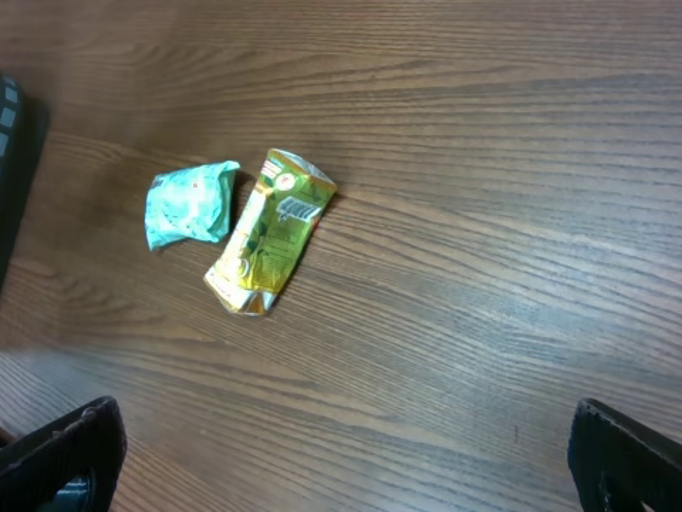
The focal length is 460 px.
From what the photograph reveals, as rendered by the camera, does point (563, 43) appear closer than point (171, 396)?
Yes

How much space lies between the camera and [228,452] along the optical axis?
1.336 ft

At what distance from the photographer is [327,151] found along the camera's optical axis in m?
0.413

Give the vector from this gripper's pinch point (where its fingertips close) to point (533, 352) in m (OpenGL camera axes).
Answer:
(0.133, -0.032, -0.222)

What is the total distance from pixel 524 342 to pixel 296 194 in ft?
0.658

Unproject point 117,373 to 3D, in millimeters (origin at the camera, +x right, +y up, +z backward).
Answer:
(-233, -122, -480)

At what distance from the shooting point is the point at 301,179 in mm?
356

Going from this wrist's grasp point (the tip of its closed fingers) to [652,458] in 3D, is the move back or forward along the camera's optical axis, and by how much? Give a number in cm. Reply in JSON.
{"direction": "back", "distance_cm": 2.5}

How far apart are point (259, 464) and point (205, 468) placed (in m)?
0.059

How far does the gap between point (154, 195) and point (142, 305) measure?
0.118 metres

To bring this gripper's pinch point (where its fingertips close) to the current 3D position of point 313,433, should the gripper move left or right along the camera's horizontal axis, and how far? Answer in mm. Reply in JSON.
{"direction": "left", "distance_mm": 23}

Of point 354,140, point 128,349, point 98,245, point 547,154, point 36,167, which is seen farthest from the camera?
point 36,167

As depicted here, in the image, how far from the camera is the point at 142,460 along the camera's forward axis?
446mm

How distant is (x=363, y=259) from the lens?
1.254 feet

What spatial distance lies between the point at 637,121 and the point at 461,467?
0.270 m

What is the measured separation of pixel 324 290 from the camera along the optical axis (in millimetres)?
393

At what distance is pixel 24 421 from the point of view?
20.82 inches

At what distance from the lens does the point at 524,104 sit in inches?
13.61

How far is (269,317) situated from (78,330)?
253 millimetres

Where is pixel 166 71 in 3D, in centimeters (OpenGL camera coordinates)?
(-19.8, 20.9, -52.1)

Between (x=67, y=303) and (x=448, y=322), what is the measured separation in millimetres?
437

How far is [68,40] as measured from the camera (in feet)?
2.017

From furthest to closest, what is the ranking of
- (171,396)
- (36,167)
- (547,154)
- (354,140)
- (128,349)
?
(36,167) > (128,349) > (171,396) > (354,140) > (547,154)

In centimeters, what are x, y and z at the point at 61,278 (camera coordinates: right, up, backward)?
(-32.9, -2.6, -54.2)

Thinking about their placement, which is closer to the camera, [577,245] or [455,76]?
[577,245]

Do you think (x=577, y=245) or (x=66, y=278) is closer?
(x=577, y=245)

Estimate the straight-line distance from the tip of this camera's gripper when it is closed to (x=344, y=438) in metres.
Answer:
0.291
